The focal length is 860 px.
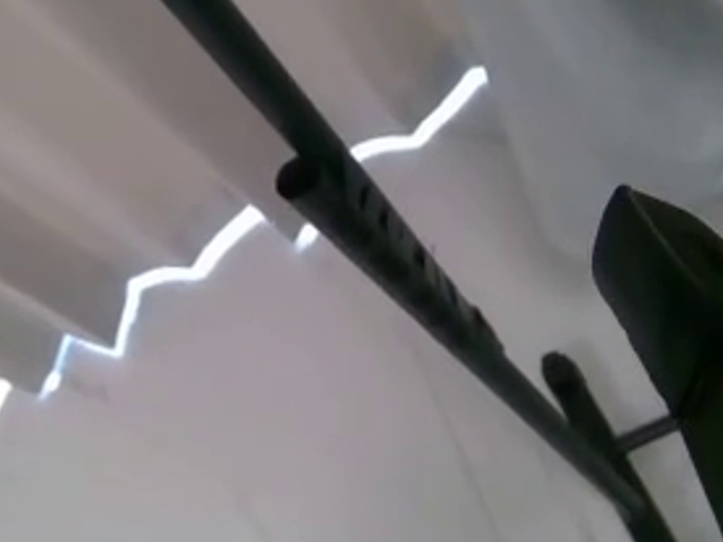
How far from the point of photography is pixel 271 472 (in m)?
1.202

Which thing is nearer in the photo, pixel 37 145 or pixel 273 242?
pixel 37 145

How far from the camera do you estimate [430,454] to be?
112.5 cm

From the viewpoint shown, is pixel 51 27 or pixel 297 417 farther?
pixel 297 417

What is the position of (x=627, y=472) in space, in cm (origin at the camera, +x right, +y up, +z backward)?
(28.2, -22.0, -100.5)

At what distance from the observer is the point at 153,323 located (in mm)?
1423

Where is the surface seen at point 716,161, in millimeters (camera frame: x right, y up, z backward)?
(247, 80, -658)

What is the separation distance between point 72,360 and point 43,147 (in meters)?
0.482

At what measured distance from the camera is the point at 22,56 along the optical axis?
3.310 ft

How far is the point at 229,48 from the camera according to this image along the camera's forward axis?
332mm

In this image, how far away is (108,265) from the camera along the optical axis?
1.354 metres

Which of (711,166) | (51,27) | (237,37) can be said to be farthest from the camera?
(51,27)

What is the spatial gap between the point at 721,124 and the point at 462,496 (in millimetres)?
605

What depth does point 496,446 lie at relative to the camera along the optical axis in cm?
109.8

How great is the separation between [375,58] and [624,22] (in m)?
0.675

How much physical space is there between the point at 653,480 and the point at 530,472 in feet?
0.432

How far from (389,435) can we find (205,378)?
1.075 ft

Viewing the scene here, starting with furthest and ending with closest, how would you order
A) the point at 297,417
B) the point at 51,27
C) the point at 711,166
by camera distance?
1. the point at 297,417
2. the point at 51,27
3. the point at 711,166

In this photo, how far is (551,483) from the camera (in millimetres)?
1052

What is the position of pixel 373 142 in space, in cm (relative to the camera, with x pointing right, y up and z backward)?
(1.3, 19.9, -133.6)

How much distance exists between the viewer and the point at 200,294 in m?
1.412

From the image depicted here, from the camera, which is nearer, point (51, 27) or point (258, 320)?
point (51, 27)

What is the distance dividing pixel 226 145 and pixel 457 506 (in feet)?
1.910
